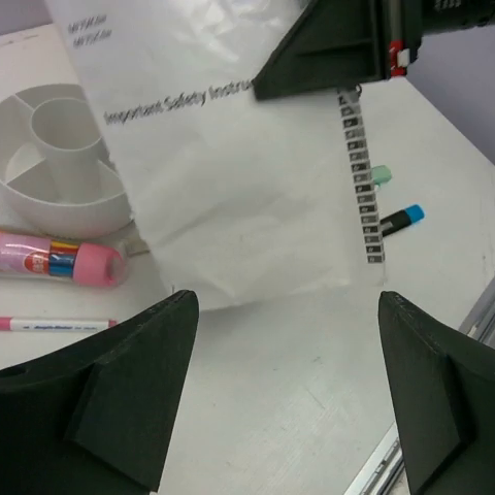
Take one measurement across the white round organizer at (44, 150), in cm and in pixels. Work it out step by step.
Physical span ~ 15.3 cm
Edge pixels: (19, 93), (82, 238)
Span in pixels = sqrt((82 - 19)**2 + (238 - 93)**2) = 158 px
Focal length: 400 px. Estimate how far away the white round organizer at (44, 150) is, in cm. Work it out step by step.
Depth = focal length * physical span / span in pixels = 400 * 15.3 / 158 = 38.7 cm
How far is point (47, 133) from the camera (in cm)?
36.9
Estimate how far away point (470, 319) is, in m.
0.58
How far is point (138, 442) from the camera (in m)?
0.10
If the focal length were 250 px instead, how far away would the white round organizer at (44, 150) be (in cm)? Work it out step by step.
Depth = focal length * physical span / span in pixels = 250 * 15.3 / 158 = 24.2 cm
